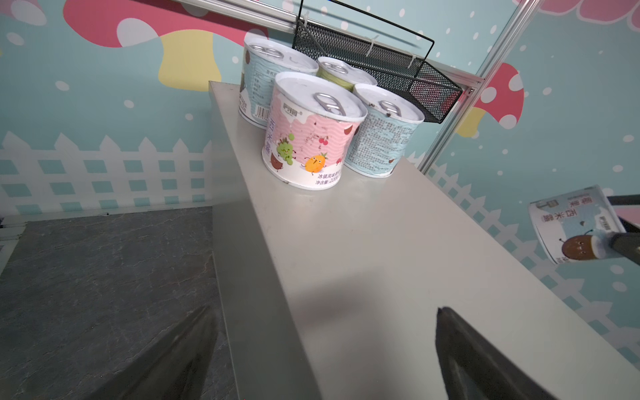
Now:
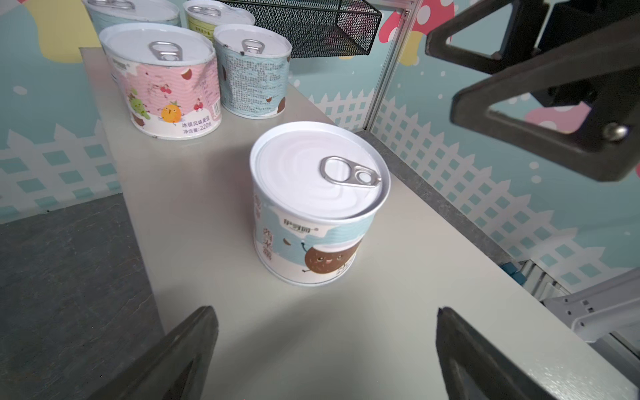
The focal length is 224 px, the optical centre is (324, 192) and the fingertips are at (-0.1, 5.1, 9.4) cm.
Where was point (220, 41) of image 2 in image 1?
[365, 99]
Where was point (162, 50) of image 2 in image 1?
[326, 102]
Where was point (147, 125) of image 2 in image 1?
[284, 170]
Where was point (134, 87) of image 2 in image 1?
[293, 133]
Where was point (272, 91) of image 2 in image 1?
[397, 153]
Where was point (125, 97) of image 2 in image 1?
[271, 139]
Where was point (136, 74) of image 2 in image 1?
[304, 122]
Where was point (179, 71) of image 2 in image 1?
[344, 126]
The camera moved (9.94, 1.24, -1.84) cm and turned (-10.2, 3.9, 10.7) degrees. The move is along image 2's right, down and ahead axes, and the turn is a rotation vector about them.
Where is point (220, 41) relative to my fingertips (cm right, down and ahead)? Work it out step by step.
Same point in image 1: (365, 99)
Lens distortion: small
With the camera's turn undone = (365, 99) rotated by (10.2, -3.9, -10.7) degrees = (329, 44)
Shift in x = 329 - 220 = 109 px
Pixels from centre = 329 - 324 = 5 px
Depth = (focal length * move right - pixels from centre * move ahead) / shift = (224 * 9.94 - 5 * (-1.84)) / 109 = (2226.56 - (-9.2)) / 109 = 2235.76 / 109 = 20.5 cm
Right of the camera ~ -9.6 cm
Down from the camera ~ -13.0 cm
From the fingertips = (right, down, depth) - fingertips = (-9.6, -13.0, 20.5) - (-0.1, 5.1, 9.4) = (-9.5, -18.1, 11.1) cm
Is that point where the fingertips would close? no
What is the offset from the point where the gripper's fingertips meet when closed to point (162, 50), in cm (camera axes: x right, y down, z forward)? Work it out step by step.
Same point in image 1: (326, 102)
Lens distortion: small
With the camera's turn undone = (326, 102) rotated by (10.2, -3.9, -10.7) degrees = (288, 54)
Shift in x = 288 - 162 = 126 px
Pixels from centre = 288 - 324 = -36 px
Depth = (focal length * move right - pixels from centre * move ahead) / shift = (224 * 9.94 - (-36) * (-1.84)) / 126 = (2226.56 - 66.24) / 126 = 2160.32 / 126 = 17.1 cm
Right of the camera ~ -12.4 cm
Down from the camera ~ -10.2 cm
From the fingertips = (right, down, depth) - fingertips = (-12.4, -10.2, 17.1) - (-0.1, 5.1, 9.4) = (-12.3, -15.3, 7.7) cm
Is that point where the fingertips would close? no
